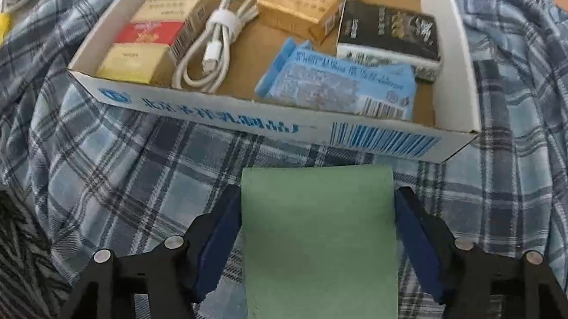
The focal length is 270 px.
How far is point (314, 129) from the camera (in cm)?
12.0
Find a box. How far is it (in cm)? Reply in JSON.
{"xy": [274, 121], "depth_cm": 11.9}
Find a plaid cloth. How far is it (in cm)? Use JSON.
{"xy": [100, 161], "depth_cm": 13.1}
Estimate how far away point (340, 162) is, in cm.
13.8
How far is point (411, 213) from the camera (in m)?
0.094
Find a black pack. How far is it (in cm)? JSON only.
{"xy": [386, 35], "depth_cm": 15.0}
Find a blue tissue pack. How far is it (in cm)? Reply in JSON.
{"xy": [339, 82], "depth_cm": 12.4}
